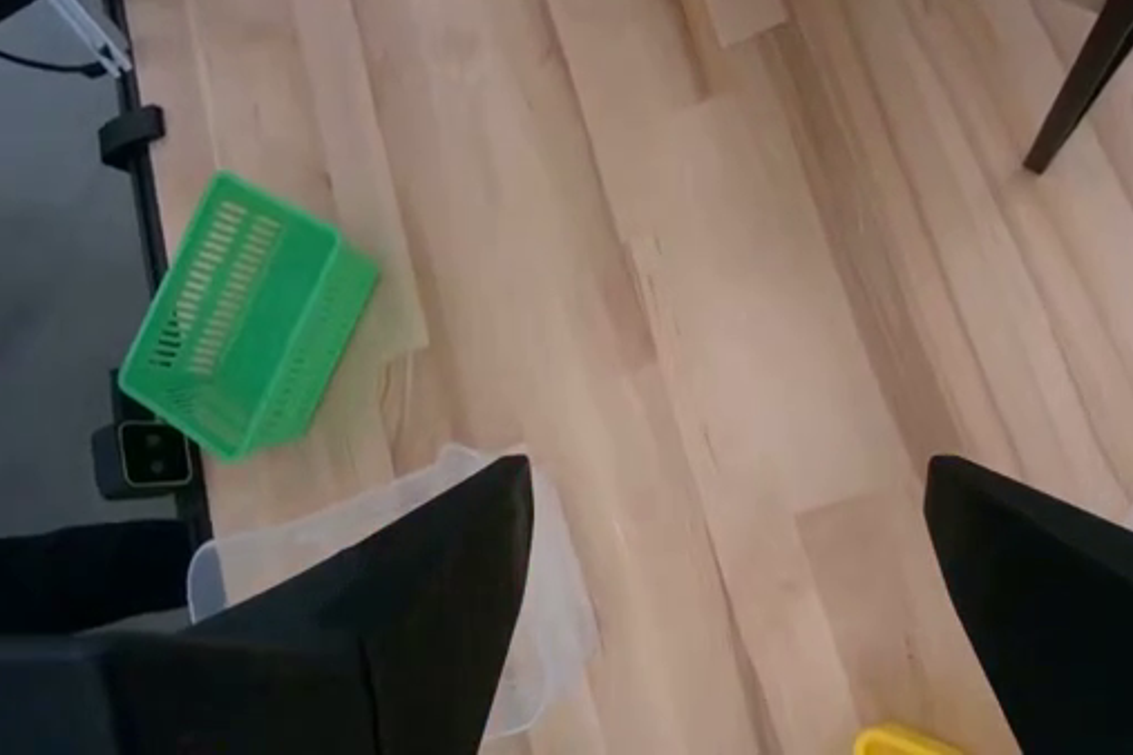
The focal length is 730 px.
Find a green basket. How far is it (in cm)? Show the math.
Position in the image: (258, 307)
Endpoints: (161, 284), (334, 368)
Size in the image = sqrt((334 - 161)**2 + (368 - 284)**2) = 192 px
Real size ~ 12.2 cm
Distance = focal length * real size / size in the image = 730 * 12.2 / 192 = 46.4 cm
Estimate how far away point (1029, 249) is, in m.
0.37
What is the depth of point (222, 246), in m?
0.47
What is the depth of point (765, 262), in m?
0.41
